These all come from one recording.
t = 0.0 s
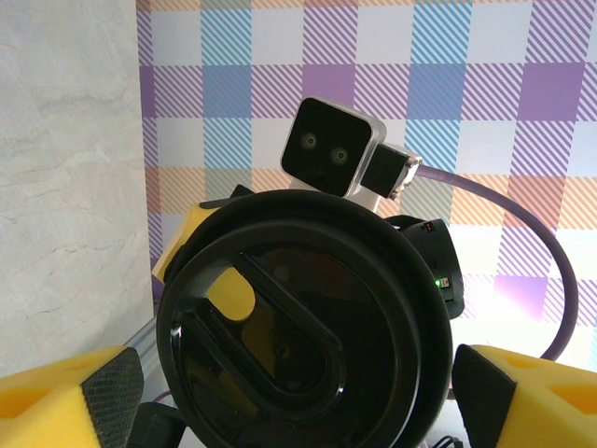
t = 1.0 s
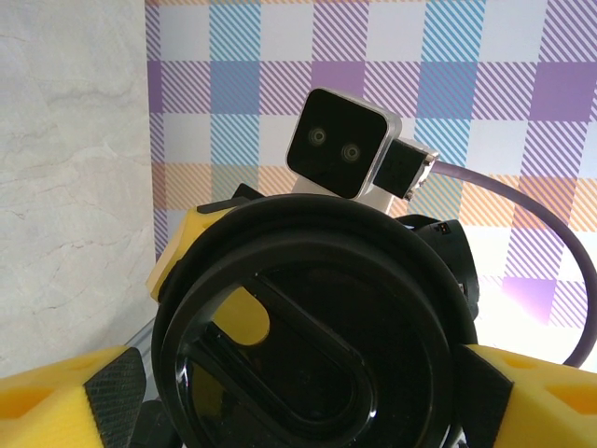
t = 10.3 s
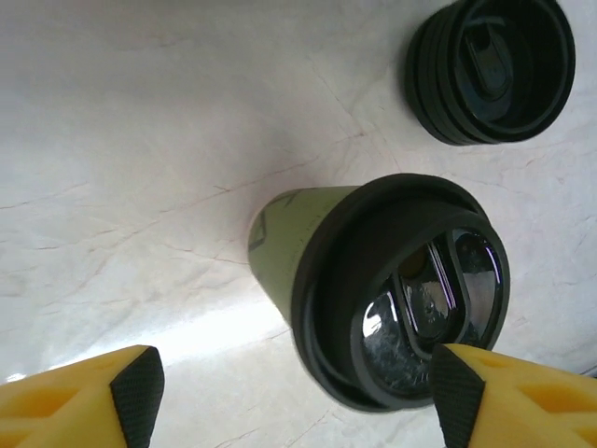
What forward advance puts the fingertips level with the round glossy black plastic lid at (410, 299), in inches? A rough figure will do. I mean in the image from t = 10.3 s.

1 in

